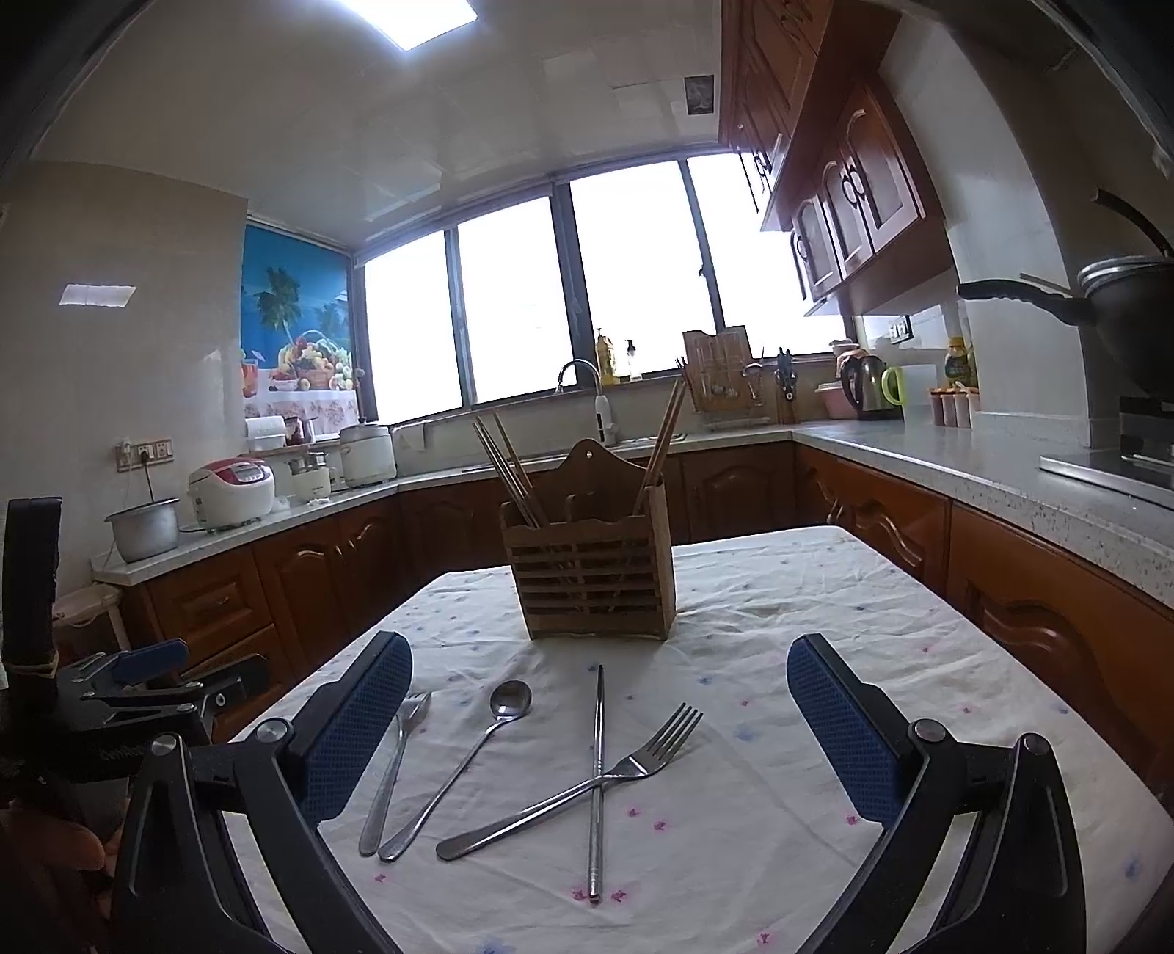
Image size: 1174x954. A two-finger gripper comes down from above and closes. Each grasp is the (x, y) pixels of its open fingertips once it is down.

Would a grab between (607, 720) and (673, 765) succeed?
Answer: No

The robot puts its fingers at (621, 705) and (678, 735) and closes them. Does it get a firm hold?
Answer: No

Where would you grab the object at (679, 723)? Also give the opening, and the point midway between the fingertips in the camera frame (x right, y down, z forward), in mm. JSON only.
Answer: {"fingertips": [[658, 720], [701, 749]], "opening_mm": 42, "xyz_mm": [52, 144, 254]}

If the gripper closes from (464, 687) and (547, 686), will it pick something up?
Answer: No

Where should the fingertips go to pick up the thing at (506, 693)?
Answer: [[480, 710], [544, 693]]

